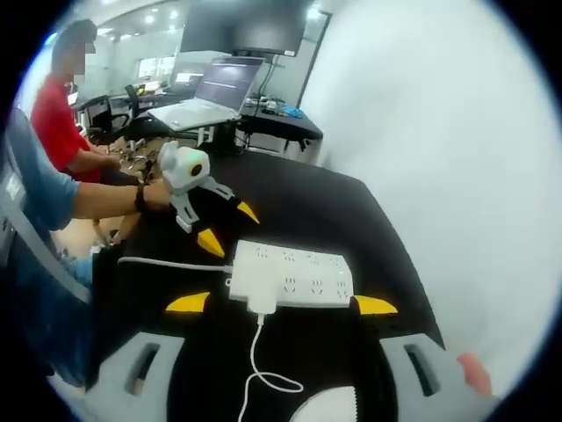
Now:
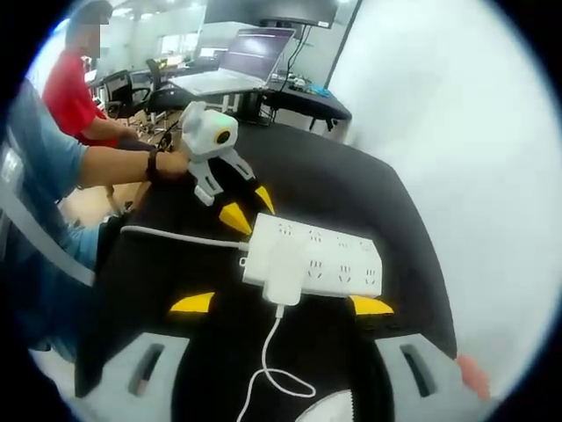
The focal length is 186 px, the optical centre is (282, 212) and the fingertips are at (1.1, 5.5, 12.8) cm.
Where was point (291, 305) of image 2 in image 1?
[270, 313]
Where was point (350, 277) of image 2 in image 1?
[322, 289]
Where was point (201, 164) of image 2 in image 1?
[181, 197]
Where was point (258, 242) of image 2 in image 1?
[240, 265]
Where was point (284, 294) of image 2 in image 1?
[263, 307]
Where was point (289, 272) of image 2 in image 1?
[267, 289]
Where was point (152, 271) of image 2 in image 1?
[149, 294]
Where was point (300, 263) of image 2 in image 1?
[276, 280]
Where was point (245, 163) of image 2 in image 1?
[223, 186]
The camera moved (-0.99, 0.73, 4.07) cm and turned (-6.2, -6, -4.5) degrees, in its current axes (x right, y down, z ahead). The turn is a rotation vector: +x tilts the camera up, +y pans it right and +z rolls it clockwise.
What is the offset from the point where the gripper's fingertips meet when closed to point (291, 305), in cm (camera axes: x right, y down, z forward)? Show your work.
Same point in image 1: (270, 313)
Lens distortion: too large to triangulate
Depth ~ 15.2 cm
Right of the camera ~ 0.8 cm
Down from the camera ~ 8.4 cm
From the fingertips = (right, down, depth) - fingertips = (0.8, 8.4, 15.2) - (1.1, 5.5, 12.8) = (-0.3, 2.9, 2.4) cm
Between the fingers? no
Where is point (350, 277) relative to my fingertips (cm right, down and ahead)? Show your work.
Same point in image 1: (322, 289)
Lens distortion: too large to triangulate
Depth ~ 23.0 cm
Right of the camera ~ 9.4 cm
Down from the camera ~ 8.9 cm
From the fingertips = (right, down, depth) - fingertips = (9.4, 8.9, 23.0) - (1.1, 5.5, 12.8) = (8.3, 3.4, 10.2) cm
Between the fingers? no
